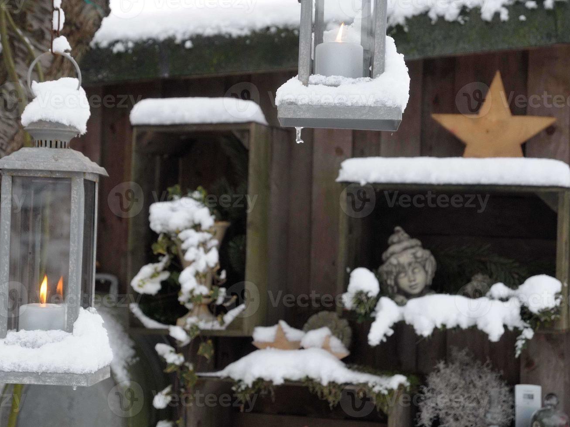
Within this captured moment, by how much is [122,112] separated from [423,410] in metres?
1.97

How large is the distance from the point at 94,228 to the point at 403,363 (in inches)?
96.2

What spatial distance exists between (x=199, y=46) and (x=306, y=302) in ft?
3.26

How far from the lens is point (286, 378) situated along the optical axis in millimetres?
4625

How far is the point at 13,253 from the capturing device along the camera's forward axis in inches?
106

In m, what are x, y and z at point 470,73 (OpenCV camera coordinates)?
(0.63, -0.47, 5.08)

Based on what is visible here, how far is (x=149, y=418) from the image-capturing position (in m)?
5.41

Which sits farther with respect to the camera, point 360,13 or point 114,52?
point 114,52

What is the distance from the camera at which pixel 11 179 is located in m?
2.61

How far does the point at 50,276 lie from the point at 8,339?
162 mm

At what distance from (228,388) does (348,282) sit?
3.20 feet

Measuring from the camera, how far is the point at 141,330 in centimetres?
502

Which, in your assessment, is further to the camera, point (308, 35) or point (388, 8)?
point (388, 8)

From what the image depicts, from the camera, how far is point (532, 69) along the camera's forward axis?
4.93 meters

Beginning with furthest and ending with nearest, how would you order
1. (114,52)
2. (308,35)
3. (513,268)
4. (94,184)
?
(114,52), (513,268), (94,184), (308,35)

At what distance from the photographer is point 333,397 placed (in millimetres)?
4595

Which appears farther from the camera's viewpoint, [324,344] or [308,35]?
[324,344]

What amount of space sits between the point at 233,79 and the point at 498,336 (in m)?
1.88

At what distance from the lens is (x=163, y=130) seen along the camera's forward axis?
16.5 feet

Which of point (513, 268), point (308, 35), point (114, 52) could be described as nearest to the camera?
point (308, 35)

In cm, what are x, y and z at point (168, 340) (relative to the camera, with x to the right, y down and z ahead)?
(-45, 49, 579)

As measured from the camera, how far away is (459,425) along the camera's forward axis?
4.68 meters

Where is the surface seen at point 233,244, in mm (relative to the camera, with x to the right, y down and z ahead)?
(-177, 107, 5186)
